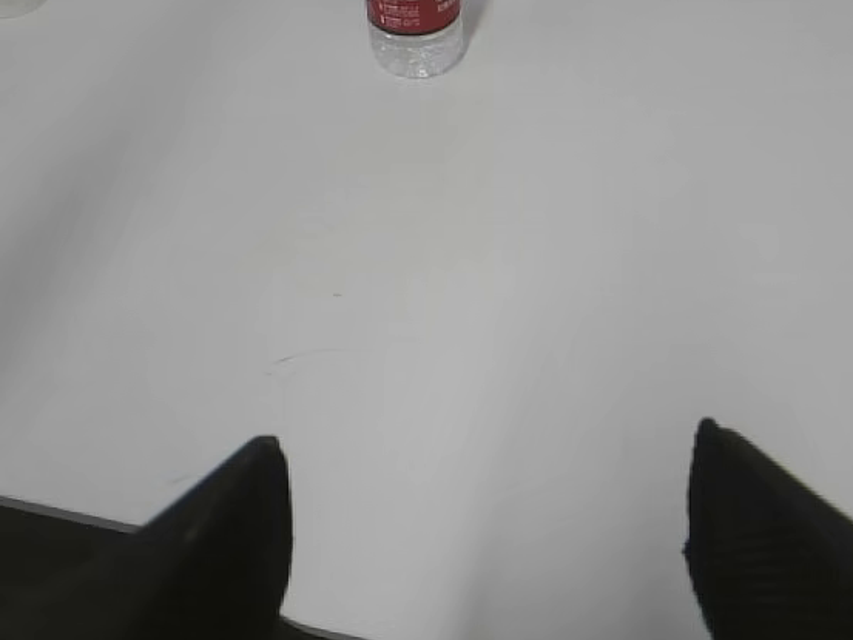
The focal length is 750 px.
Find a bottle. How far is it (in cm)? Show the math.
Location: (412, 11)
Edge pixels: (370, 29), (462, 22)
Size in pixels = sqrt((462 - 370)^2 + (29 - 22)^2) = 92 px
Real size ≈ 6.0 cm
Depth = focal length * real size / size in pixels = 750 * 6.0 / 92 = 48.9 cm
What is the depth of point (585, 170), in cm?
46.4
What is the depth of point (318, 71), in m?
0.516
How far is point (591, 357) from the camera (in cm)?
38.7
